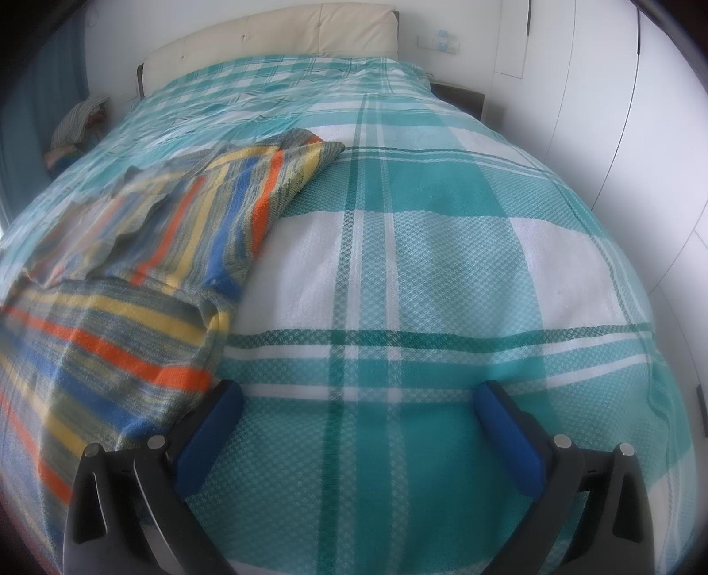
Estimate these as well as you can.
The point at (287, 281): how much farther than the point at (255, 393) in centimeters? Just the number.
3.2
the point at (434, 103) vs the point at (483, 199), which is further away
point at (434, 103)
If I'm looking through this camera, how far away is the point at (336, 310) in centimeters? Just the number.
10.9
